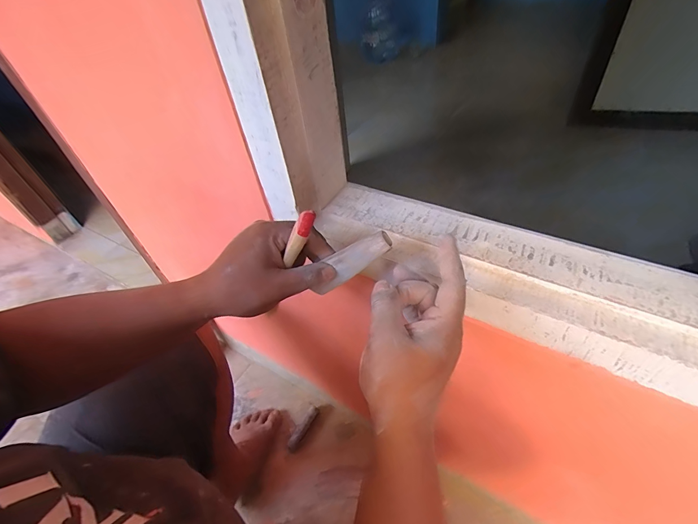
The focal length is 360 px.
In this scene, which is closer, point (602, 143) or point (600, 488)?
point (600, 488)

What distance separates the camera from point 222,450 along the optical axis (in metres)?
0.601

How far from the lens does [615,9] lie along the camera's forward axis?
1.207 meters

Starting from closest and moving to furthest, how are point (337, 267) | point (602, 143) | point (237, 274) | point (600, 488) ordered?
point (237, 274) < point (337, 267) < point (600, 488) < point (602, 143)

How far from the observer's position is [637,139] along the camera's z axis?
4.918 feet

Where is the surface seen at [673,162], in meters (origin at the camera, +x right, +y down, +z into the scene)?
(1.355, -0.414, 1.490)

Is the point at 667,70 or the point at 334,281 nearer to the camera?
the point at 334,281

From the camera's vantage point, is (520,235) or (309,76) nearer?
(309,76)

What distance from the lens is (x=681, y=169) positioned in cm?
148.3

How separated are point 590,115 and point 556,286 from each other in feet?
5.094

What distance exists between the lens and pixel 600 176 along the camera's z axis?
1.625m

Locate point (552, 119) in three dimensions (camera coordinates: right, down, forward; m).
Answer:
(0.878, -0.615, 1.537)

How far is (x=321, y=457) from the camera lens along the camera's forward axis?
2.551ft

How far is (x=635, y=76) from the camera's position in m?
1.355

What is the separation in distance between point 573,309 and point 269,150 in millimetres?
324

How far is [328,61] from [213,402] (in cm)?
46.1

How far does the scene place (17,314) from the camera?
0.322m

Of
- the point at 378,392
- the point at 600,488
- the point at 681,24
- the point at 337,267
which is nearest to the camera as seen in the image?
the point at 378,392

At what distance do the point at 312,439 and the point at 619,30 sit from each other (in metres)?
1.651

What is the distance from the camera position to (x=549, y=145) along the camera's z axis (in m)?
1.594

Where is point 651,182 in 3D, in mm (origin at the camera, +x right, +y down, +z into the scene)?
(1322, -347, 1559)

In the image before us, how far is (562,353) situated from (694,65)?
5.301 feet

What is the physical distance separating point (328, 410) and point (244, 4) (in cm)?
80.5
